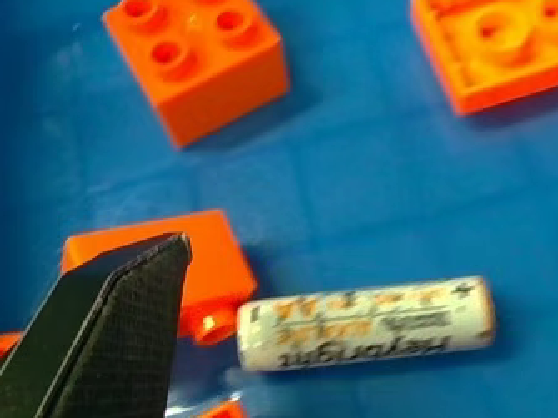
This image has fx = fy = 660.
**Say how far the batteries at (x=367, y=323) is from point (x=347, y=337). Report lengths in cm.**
Just about 0.5 cm.

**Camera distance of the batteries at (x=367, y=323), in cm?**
Its depth is about 13.0 cm.

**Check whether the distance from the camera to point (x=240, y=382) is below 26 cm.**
yep

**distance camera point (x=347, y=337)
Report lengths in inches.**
Approximately 5.1 in.

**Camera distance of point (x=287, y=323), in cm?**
Around 13.1 cm.

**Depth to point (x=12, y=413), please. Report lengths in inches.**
Estimated at 2.4 in.

